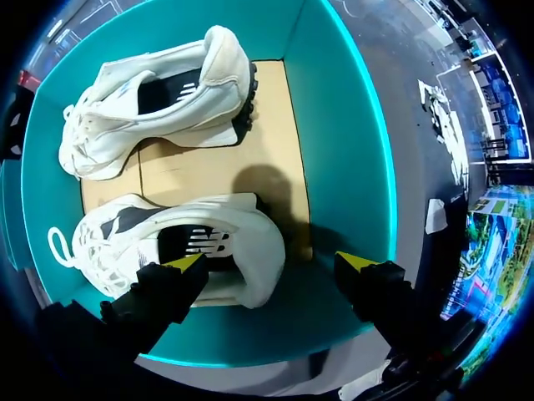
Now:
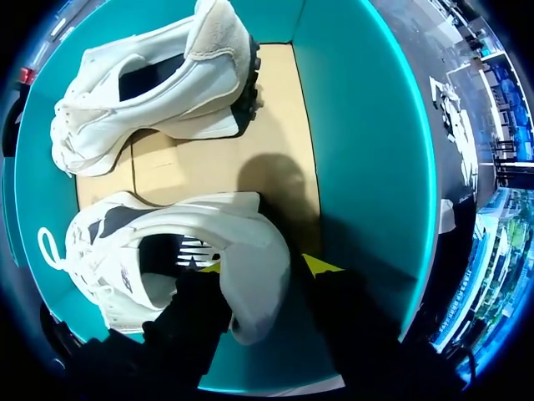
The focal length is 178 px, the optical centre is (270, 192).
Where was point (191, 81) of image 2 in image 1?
[203, 101]
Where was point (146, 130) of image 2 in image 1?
[153, 139]
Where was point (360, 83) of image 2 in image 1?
[338, 103]
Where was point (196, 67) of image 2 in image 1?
[208, 91]
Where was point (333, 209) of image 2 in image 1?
[319, 208]
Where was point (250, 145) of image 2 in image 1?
[247, 153]
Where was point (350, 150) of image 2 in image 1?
[330, 157]
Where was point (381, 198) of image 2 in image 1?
[355, 194]
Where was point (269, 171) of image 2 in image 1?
[264, 175]
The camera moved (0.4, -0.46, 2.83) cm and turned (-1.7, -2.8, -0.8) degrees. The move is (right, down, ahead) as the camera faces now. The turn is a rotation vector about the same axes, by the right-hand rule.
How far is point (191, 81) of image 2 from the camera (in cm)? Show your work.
Match in image 1: (203, 101)
Lens distortion: too large to triangulate
Depth: about 7.8 cm
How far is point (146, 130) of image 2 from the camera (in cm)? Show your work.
Match in image 1: (153, 139)
Lens distortion: too large to triangulate
Depth: about 16.0 cm
